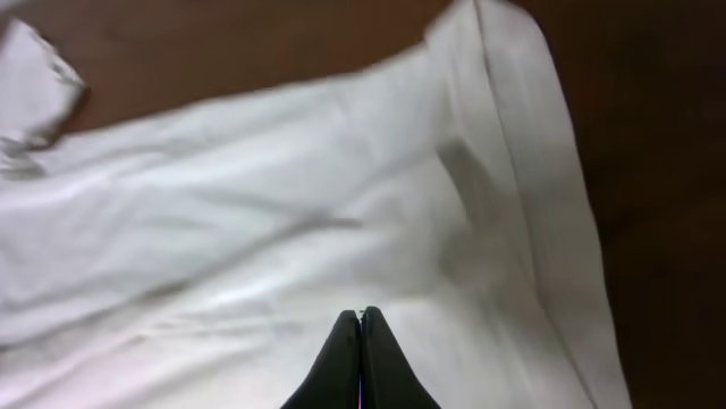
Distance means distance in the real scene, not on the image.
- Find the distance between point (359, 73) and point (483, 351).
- 16.2 centimeters
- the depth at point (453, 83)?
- 19.3 centimeters
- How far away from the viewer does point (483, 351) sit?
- 15.7 centimeters
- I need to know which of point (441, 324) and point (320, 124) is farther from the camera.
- point (320, 124)
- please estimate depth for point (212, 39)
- 27.4 centimeters
